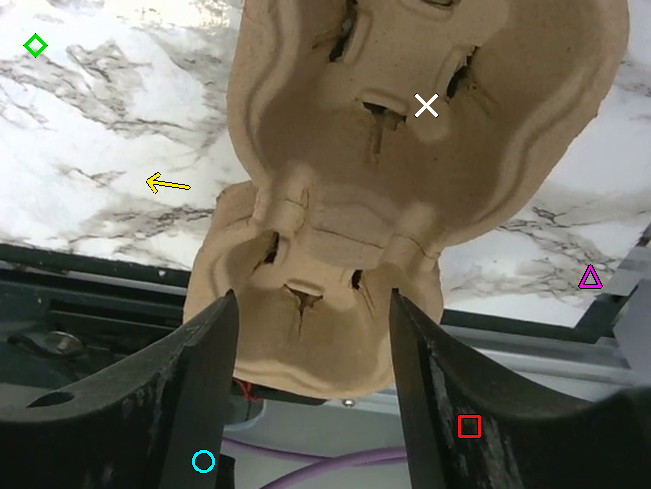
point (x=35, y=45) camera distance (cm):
20.9
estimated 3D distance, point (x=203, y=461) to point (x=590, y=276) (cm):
24.9
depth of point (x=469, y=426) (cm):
6.5
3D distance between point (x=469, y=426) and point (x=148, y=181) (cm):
22.7
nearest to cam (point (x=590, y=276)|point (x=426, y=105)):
point (x=426, y=105)
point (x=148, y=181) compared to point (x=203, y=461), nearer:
point (x=203, y=461)
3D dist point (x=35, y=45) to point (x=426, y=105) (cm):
17.2
